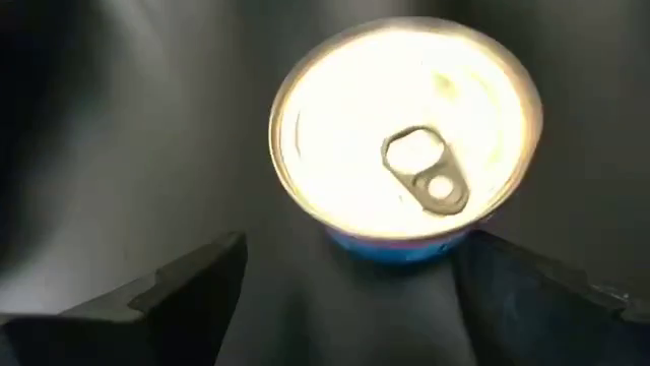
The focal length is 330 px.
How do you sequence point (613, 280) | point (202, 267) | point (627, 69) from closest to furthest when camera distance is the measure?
point (202, 267) → point (613, 280) → point (627, 69)

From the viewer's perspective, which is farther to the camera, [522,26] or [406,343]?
[522,26]

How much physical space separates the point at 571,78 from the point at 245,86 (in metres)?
0.170

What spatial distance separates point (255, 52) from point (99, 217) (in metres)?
0.129

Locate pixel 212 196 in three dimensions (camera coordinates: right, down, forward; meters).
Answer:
(-0.058, 0.005, 0.166)

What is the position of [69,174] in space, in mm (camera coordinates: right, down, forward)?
(-150, -7, 189)

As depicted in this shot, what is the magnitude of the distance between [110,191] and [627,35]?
0.279 metres

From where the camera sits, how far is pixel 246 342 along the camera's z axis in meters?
0.133

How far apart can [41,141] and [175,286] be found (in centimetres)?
20.8

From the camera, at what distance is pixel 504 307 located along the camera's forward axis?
86 millimetres

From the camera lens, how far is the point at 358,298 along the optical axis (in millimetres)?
133

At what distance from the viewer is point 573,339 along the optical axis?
65 mm

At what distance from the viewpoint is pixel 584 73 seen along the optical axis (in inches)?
6.19

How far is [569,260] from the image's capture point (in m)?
0.125

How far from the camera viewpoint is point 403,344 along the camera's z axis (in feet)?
0.403

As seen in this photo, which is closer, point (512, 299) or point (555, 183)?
point (512, 299)

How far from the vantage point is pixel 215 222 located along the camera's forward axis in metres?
0.159

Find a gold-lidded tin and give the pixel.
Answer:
[407,132]
